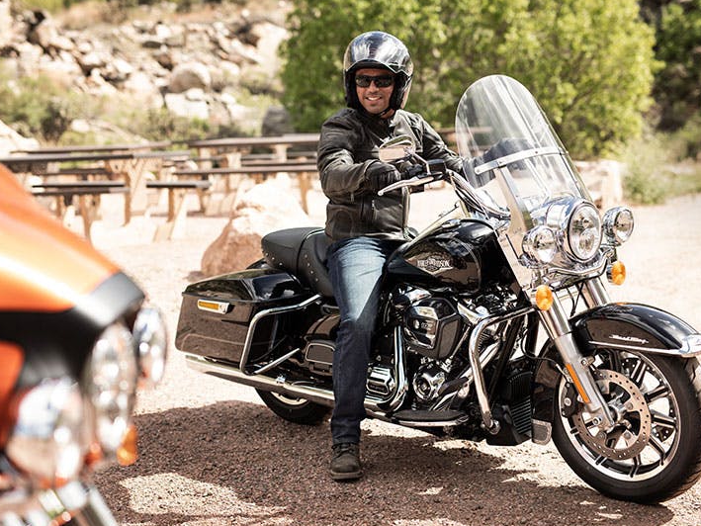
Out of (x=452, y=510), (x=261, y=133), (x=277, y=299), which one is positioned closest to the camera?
(x=452, y=510)

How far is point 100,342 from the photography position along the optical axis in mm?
1442

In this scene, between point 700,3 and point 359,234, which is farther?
point 700,3

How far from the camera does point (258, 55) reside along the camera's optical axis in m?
38.5

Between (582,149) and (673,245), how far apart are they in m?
8.30

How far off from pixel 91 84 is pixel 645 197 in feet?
80.6

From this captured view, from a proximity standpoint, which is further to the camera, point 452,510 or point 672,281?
point 672,281

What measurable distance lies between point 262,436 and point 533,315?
5.34 ft

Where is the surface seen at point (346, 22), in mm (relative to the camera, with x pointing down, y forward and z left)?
(-4414, 17616, 72)

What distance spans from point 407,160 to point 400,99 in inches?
23.8

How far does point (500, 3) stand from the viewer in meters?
17.8

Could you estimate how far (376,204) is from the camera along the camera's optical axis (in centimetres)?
434

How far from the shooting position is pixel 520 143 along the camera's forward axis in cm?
390

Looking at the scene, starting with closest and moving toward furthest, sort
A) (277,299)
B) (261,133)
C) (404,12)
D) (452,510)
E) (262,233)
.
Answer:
(452,510) → (277,299) → (262,233) → (404,12) → (261,133)

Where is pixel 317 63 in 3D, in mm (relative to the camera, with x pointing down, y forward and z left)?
(-3743, 18058, 613)

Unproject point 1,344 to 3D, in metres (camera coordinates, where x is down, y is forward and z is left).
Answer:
(0.12, 1.38, 0.50)

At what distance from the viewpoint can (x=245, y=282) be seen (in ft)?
15.2

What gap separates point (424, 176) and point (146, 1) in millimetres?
44976

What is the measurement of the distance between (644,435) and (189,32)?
39169 mm

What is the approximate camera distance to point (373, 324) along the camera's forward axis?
4.05 meters

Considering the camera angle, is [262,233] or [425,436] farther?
[262,233]

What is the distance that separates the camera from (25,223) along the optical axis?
5.16 feet

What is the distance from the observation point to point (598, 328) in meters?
3.65
